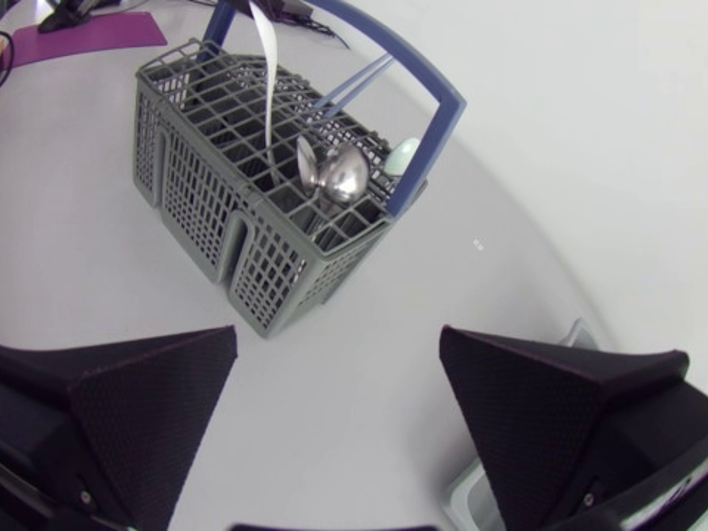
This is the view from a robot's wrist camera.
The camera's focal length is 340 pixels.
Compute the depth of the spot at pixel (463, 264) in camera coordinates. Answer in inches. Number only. 17.5
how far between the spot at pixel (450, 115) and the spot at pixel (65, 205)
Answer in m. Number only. 0.323
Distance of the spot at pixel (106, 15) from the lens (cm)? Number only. 43.1
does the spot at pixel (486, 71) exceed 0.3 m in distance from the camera Yes.
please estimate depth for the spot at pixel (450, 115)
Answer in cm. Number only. 16.0
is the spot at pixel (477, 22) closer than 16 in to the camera No.
